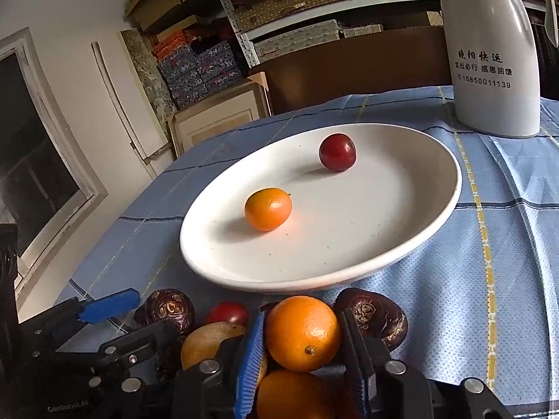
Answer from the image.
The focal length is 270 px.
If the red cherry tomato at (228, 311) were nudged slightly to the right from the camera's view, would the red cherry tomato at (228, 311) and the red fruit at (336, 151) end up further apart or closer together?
Closer together.

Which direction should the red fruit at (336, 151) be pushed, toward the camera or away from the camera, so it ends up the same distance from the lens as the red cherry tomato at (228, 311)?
Toward the camera.

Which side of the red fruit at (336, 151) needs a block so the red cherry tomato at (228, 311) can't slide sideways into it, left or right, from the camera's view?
Left.

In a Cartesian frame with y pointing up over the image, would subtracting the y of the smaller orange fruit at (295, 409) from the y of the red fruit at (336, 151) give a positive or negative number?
Positive.

